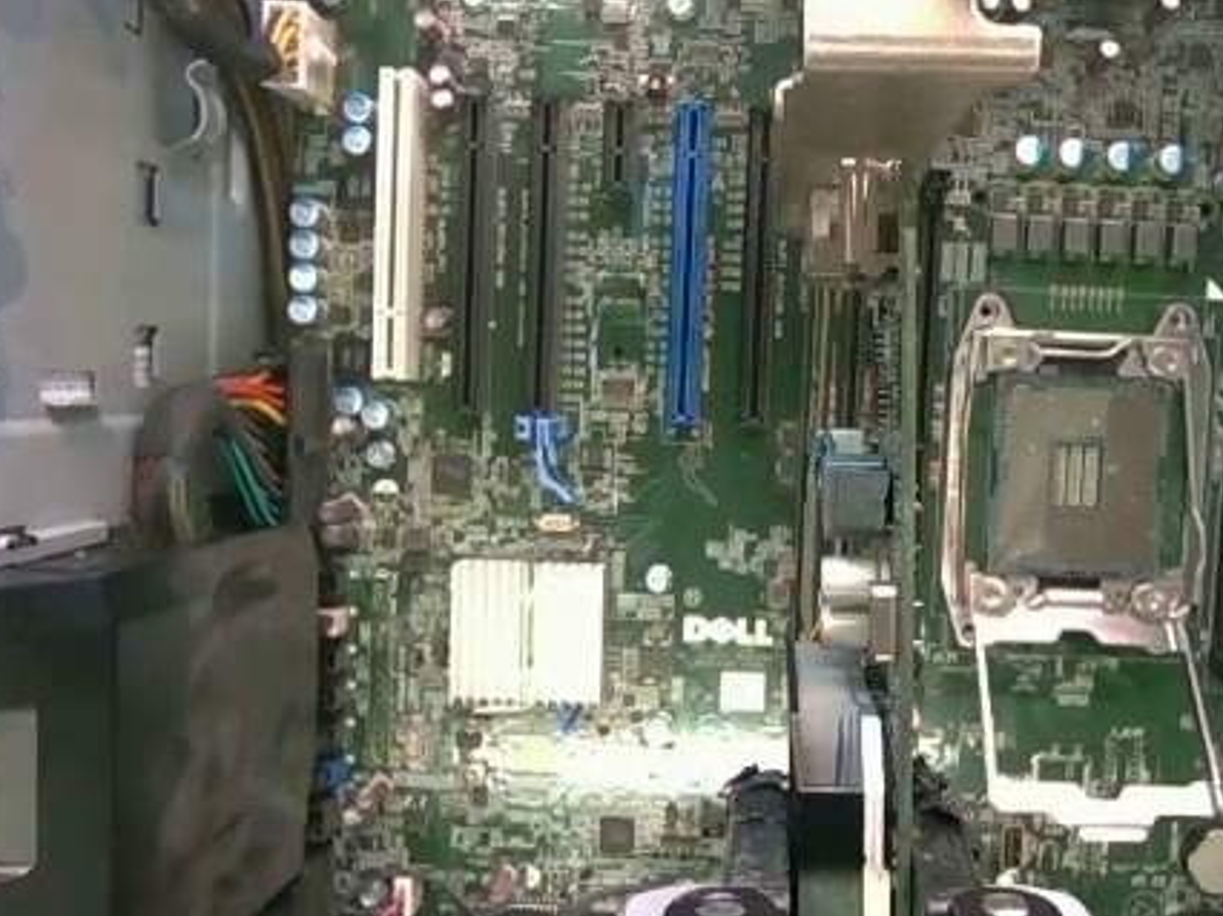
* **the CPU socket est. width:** 7.6 centimeters.
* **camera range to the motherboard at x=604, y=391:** 32.7 centimeters.
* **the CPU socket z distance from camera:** 33.2 centimeters.
